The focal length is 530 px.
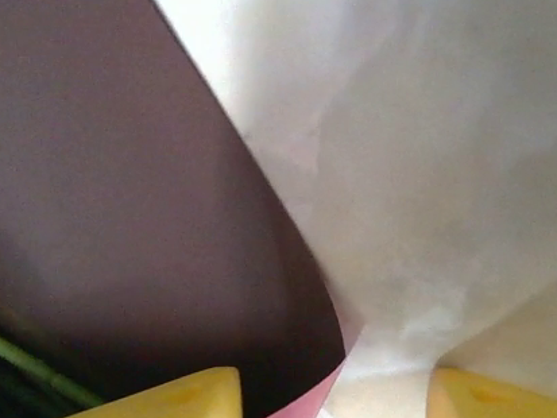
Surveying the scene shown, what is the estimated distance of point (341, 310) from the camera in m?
0.090

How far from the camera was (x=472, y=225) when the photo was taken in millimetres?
65

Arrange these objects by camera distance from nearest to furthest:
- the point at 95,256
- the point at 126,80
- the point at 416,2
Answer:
the point at 416,2, the point at 126,80, the point at 95,256

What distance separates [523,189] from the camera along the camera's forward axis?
2.29 inches

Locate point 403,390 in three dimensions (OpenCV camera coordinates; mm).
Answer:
(23, 33, 96)

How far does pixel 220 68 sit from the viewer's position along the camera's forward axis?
73 millimetres

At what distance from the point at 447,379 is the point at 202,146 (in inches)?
2.07

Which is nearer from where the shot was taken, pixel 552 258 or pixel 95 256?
pixel 552 258

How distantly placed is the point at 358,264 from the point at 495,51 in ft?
0.130

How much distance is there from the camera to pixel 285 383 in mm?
109

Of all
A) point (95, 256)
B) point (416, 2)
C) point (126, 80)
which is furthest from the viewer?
point (95, 256)

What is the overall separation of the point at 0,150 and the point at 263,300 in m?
0.060

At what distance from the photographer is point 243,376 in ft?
0.376

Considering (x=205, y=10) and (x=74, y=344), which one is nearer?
(x=205, y=10)

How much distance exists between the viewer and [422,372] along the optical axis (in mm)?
90

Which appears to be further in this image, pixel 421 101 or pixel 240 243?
pixel 240 243

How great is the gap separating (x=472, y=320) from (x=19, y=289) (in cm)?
10.7

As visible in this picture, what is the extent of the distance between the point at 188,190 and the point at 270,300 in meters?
0.024

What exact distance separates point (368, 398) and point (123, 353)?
60mm

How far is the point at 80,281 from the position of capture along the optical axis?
12.2 cm

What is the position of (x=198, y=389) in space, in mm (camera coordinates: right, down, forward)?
(-12, 27, 83)

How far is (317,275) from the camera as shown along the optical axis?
87mm

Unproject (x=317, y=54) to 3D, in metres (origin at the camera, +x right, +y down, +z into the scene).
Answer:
(0.005, -0.018, 0.062)
